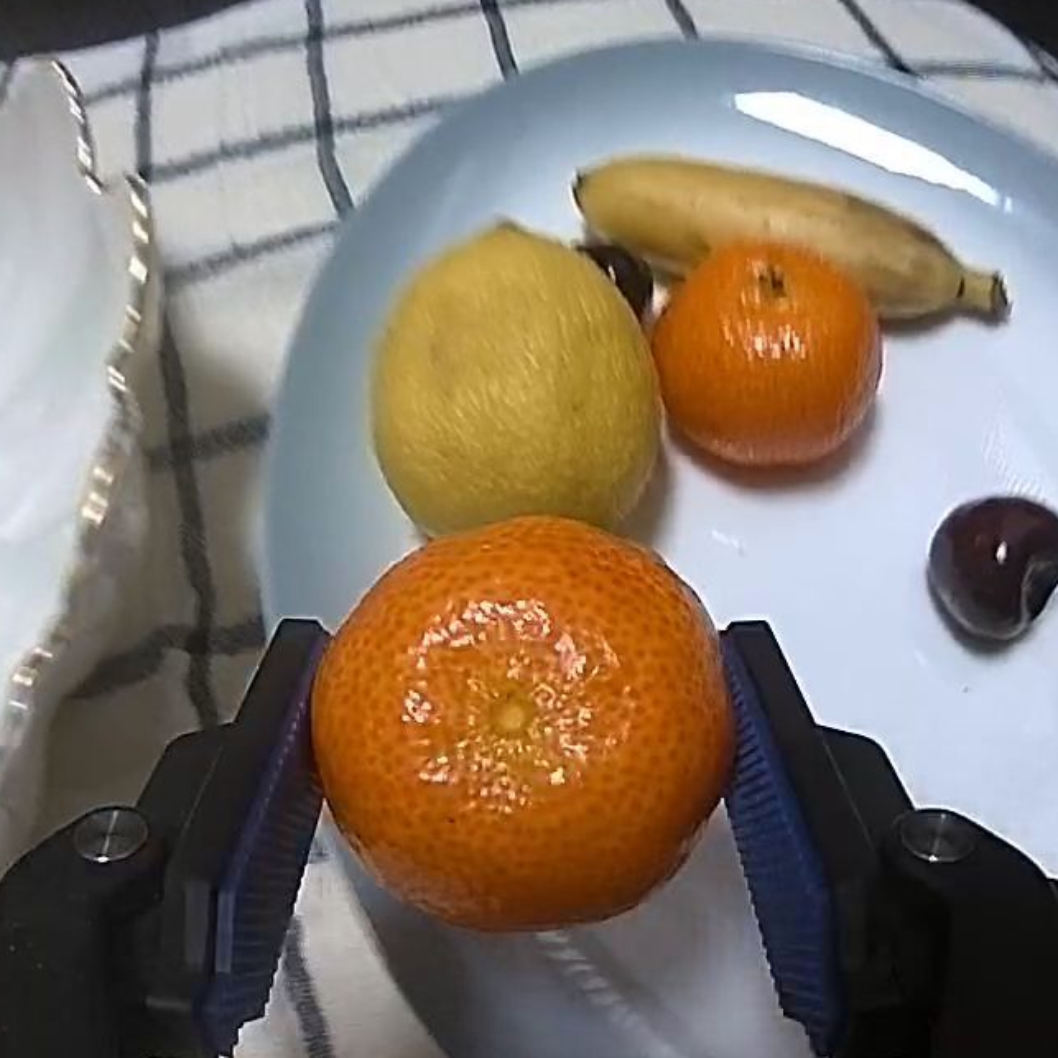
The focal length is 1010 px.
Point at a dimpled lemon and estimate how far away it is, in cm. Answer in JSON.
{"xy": [510, 374], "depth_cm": 17.2}
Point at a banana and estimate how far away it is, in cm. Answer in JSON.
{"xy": [665, 211], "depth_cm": 23.3}
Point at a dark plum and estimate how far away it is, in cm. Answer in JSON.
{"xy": [1004, 552], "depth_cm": 17.3}
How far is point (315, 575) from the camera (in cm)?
19.0
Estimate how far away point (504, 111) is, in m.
0.267
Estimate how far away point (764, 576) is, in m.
0.201
